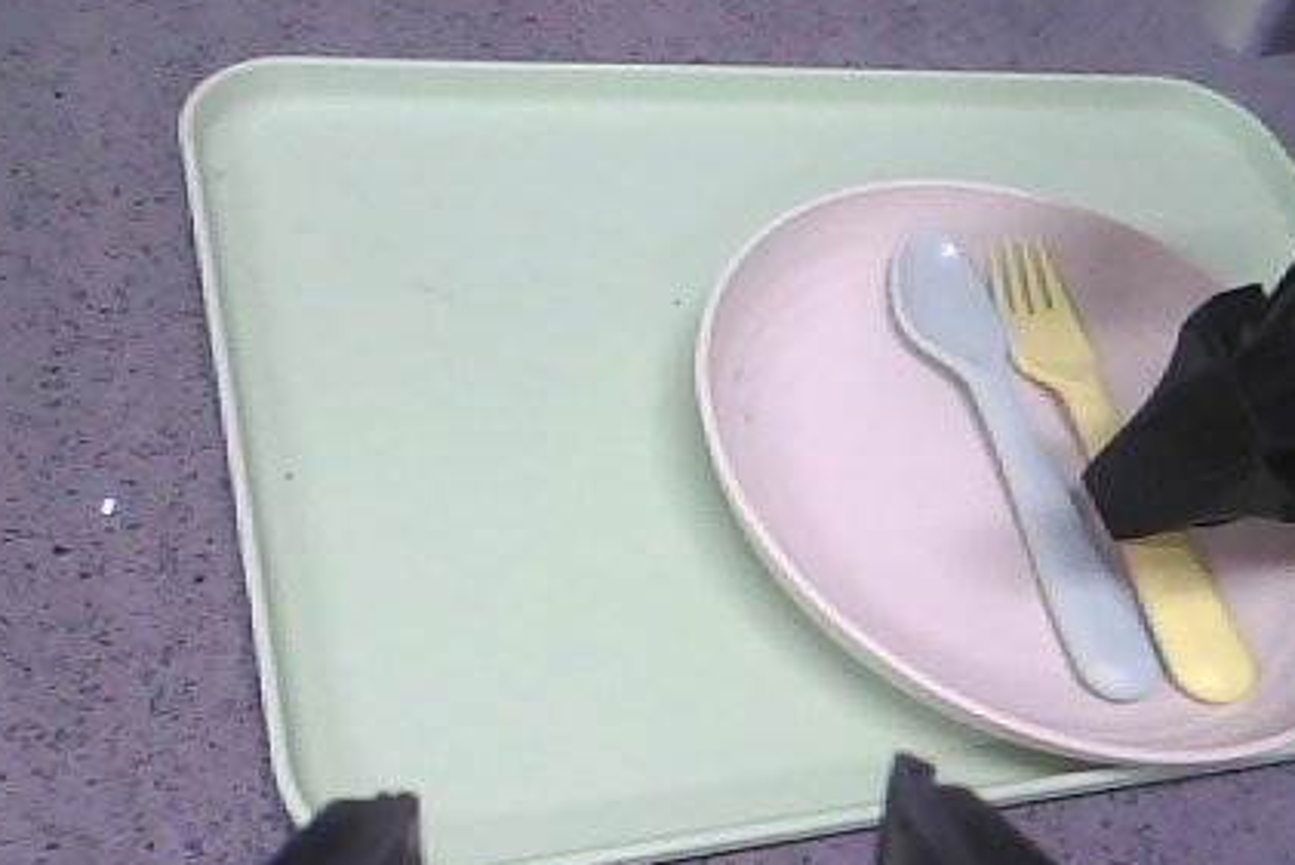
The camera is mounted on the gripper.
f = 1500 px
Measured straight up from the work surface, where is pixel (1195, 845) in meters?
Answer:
~0.000 metres.
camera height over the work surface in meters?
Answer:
~0.300 metres.
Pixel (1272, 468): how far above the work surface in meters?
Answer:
~0.079 metres.
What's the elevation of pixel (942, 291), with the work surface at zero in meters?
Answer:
~0.016 metres.
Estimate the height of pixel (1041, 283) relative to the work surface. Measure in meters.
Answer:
~0.015 metres.
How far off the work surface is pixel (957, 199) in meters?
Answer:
~0.025 metres.
